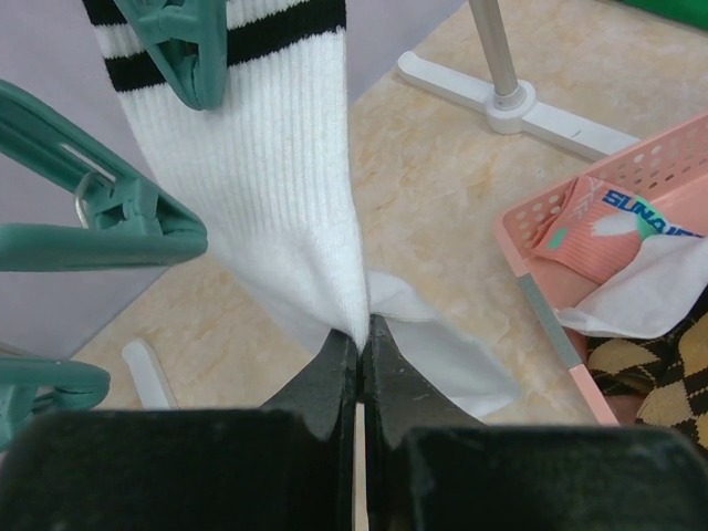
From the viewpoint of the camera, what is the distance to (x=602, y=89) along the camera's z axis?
51.7 cm

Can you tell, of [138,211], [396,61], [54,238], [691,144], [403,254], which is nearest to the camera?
[54,238]

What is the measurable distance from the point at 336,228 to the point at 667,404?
0.910 ft

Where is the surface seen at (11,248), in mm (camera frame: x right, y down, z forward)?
(-58, -3, 81)

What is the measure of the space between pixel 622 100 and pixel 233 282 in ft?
1.619

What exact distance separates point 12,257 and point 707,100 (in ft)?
1.901

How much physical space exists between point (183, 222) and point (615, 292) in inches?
13.96

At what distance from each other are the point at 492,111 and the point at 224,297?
0.392 meters

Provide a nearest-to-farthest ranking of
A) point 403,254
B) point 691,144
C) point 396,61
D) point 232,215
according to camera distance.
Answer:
point 232,215, point 691,144, point 403,254, point 396,61

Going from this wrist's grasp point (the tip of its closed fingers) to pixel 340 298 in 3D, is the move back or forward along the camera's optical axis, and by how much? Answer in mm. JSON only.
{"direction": "back", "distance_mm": 22}

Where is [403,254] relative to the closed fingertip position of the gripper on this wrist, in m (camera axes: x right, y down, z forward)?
(0.052, -0.031, 0.376)

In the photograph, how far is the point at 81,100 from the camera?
1.704 feet

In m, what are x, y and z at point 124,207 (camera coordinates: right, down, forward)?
(-0.056, -0.014, 0.116)

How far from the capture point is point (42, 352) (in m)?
0.673

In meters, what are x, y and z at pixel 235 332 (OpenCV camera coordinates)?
(-0.141, 0.080, 0.572)

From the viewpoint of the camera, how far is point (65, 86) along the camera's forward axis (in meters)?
0.505

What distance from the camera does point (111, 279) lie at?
2.173ft

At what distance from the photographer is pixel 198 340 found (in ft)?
1.937

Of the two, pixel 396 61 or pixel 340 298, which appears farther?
pixel 396 61

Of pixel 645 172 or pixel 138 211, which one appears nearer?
pixel 138 211

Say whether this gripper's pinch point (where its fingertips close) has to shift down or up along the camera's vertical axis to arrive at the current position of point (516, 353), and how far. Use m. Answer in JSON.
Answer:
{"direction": "down", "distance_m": 0.059}

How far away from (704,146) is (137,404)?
0.649 meters

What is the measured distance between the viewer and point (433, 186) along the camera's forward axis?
1.808 feet

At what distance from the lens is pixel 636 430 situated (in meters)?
0.032

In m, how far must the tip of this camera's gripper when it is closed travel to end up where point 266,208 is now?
0.047

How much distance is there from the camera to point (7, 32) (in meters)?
0.457

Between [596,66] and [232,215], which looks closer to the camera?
[232,215]
